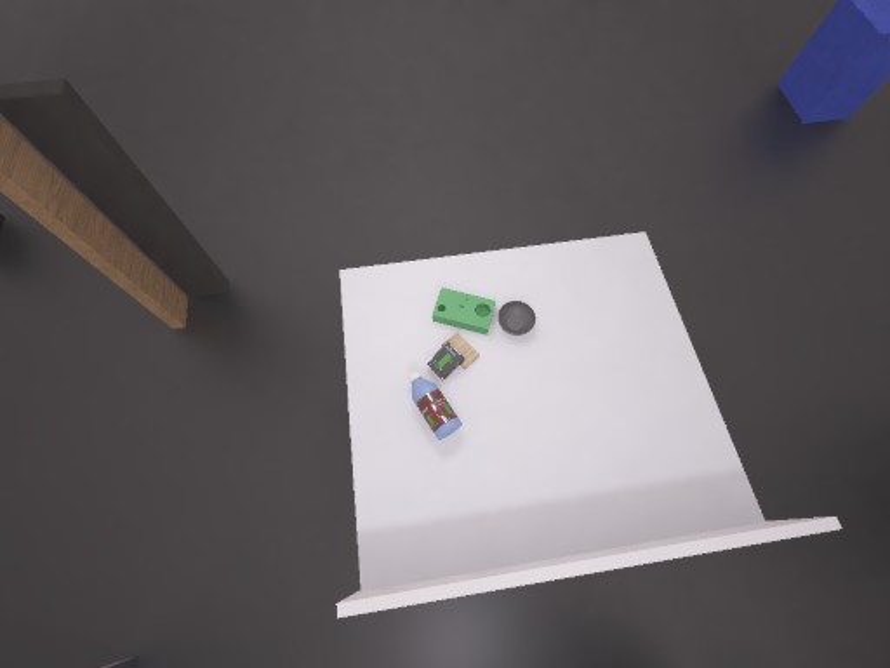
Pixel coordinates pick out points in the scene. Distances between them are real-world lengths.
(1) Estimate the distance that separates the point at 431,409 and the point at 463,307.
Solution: 276 mm
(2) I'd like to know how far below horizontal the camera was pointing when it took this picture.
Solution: 65°
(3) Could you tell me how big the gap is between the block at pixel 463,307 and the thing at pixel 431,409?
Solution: 147 mm
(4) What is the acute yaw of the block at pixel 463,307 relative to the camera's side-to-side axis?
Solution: 16°
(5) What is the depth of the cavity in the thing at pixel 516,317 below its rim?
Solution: 30 mm
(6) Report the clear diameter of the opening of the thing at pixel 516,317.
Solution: 88 mm
